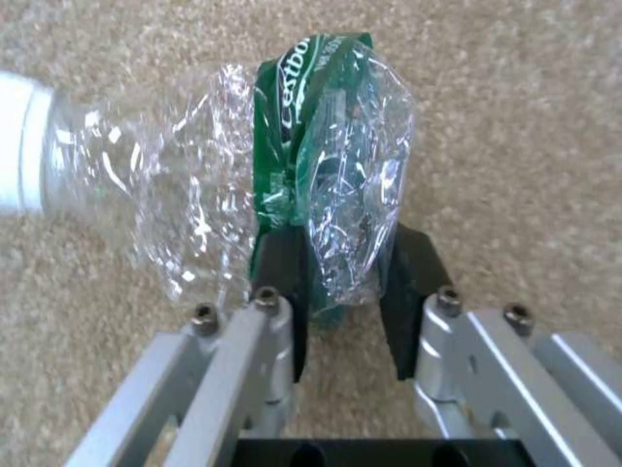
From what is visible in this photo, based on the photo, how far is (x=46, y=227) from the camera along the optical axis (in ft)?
0.46

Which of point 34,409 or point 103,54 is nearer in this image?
point 34,409

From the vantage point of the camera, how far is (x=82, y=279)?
13.4 cm

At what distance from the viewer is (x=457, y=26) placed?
13.9cm

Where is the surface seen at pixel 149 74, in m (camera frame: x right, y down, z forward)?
(-0.077, -0.055, 0.147)

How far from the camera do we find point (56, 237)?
13.8 centimetres

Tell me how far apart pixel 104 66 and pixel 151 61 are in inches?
0.95

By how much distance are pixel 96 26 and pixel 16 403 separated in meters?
0.13

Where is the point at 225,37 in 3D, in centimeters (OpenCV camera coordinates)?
(-4.1, -6.8, 14.7)

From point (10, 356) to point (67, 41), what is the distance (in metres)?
0.11

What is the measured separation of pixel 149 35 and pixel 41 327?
10.9 cm

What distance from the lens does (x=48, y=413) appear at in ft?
0.41

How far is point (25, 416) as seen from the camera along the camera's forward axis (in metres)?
0.12

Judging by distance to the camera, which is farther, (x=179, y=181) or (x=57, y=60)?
(x=57, y=60)

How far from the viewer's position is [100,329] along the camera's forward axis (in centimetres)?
12.9

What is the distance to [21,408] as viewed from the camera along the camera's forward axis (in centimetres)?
12.5

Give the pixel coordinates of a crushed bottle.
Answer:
[304,175]
